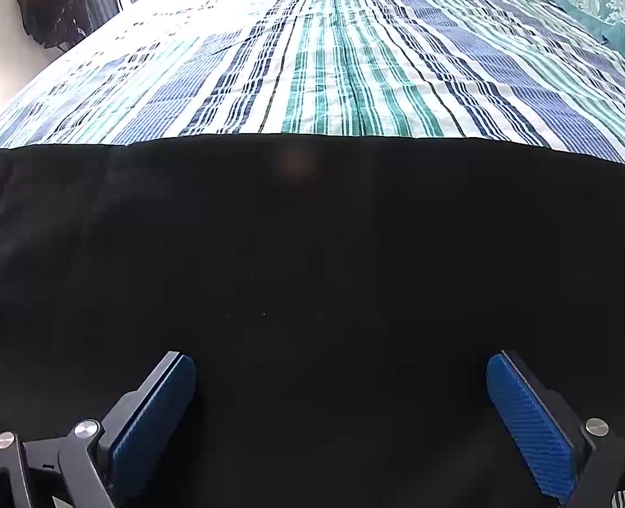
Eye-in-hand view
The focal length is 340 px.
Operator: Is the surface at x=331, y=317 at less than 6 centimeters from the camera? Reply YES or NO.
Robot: NO.
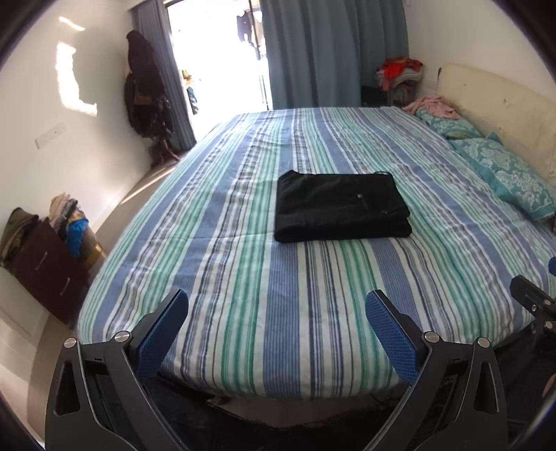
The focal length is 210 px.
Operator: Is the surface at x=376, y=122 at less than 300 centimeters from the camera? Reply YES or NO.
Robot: YES.
